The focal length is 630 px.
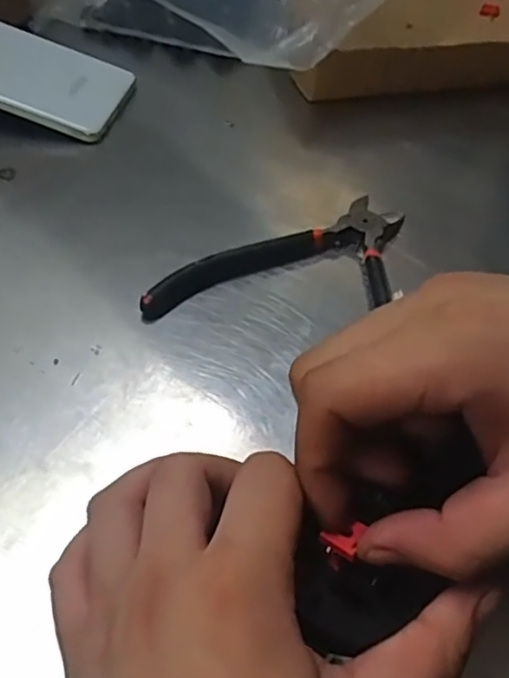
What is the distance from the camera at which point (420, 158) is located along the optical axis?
414 millimetres

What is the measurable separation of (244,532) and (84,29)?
43.5 cm

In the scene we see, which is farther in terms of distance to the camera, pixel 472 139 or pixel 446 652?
pixel 472 139

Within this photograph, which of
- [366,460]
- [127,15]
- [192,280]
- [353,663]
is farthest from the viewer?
[127,15]

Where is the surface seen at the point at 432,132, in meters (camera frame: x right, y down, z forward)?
(0.114, -0.133, 0.419)

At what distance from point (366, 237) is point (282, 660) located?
0.229 m

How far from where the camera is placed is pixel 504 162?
0.402 m

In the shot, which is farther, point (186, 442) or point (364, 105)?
point (186, 442)

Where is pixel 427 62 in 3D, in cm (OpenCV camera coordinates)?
(11.0, -17.5, 41.6)

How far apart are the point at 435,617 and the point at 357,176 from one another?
0.303m

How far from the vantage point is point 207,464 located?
220 millimetres

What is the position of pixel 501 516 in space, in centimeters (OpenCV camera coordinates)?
(7.0, 5.1, 18.1)

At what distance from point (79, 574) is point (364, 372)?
112 mm

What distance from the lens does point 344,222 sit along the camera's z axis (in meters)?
0.341

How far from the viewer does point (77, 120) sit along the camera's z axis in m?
0.393

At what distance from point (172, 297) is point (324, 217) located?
167 millimetres

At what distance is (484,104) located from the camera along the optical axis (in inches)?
16.81

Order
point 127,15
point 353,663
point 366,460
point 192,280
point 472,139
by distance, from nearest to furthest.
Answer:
point 353,663 < point 366,460 < point 192,280 < point 472,139 < point 127,15

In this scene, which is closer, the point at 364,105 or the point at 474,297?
the point at 474,297

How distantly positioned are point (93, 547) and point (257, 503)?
5.7cm

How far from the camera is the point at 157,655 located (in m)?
0.163

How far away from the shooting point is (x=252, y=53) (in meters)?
0.393

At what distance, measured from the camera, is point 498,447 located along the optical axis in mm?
184
